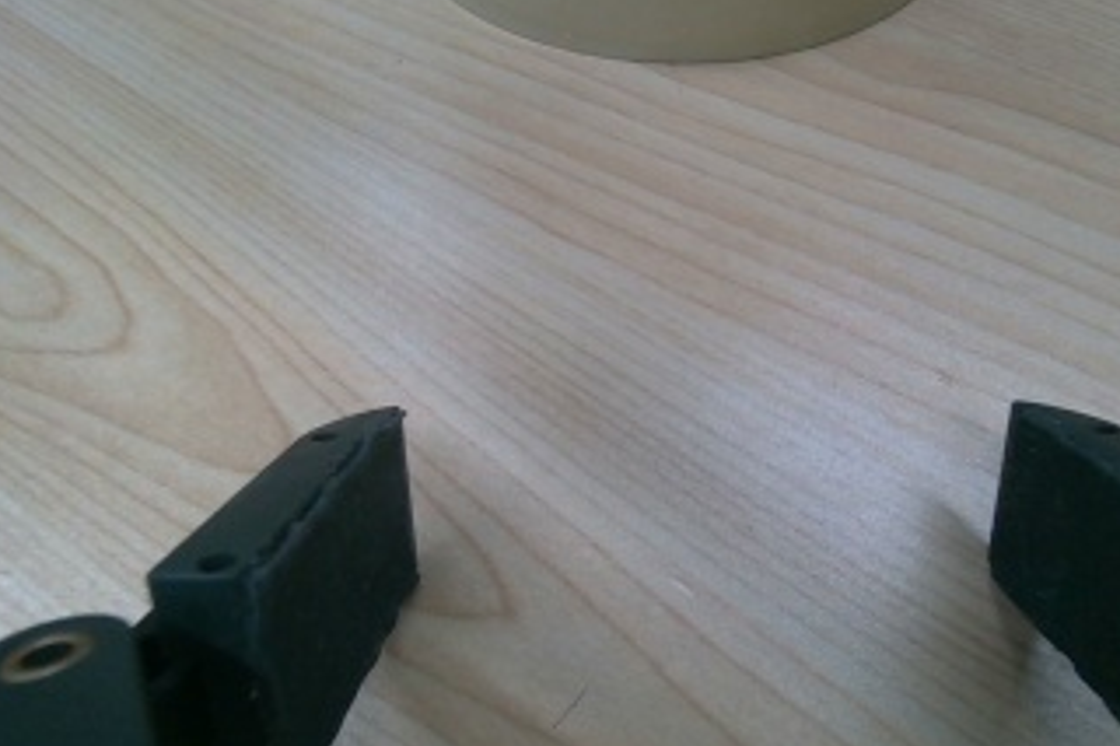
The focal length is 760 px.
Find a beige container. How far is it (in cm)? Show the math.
Position in the image: (673, 15)
Edge pixels: (481, 17), (883, 17)
Span in pixels = 883 - 481 = 402 px
Real span ≈ 8.2 cm
Distance from the camera = focal length * real span / span in pixels = 760 * 8.2 / 402 = 15.5 cm
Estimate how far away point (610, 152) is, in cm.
13.8
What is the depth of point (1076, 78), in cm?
14.8
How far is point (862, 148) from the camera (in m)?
0.139
